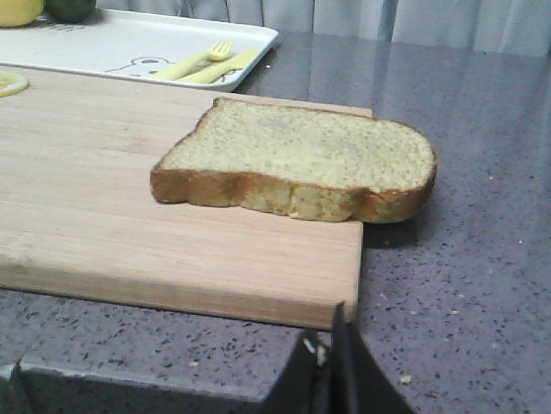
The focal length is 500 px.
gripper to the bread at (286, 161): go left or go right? left
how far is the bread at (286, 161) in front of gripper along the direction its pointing approximately 16.7 cm
